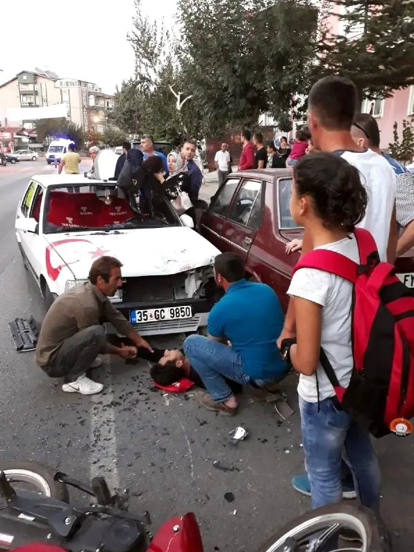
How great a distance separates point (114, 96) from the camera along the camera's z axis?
4016 cm

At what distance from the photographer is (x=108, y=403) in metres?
3.61

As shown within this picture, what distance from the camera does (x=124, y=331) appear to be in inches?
157

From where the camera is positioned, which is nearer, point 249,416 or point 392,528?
point 392,528

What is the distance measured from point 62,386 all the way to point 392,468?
2569 millimetres

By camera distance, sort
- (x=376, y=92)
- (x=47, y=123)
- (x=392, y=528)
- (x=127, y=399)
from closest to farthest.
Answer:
1. (x=392, y=528)
2. (x=127, y=399)
3. (x=376, y=92)
4. (x=47, y=123)

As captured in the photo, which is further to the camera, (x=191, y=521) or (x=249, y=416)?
(x=249, y=416)

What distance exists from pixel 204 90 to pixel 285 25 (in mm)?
2635

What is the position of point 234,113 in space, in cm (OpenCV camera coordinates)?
(73, -430, 1220)

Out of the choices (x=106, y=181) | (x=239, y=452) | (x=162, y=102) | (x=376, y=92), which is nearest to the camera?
(x=239, y=452)

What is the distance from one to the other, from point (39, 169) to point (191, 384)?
123 feet

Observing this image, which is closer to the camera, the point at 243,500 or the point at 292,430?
the point at 243,500

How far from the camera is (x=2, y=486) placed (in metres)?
1.87

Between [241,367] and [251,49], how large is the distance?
10170mm

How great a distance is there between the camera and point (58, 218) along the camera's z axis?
5527 millimetres

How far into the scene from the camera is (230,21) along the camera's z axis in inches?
444

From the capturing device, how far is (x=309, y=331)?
161 cm

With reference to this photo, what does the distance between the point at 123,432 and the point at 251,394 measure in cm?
106

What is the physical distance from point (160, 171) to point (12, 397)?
3.62 metres

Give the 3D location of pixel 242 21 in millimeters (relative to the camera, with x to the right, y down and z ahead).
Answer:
(850, -6152, 11164)

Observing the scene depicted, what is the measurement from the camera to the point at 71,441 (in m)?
3.13

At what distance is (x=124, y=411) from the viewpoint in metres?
3.49

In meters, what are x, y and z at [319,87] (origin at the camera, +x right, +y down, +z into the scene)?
(0.52, -0.88, 2.15)
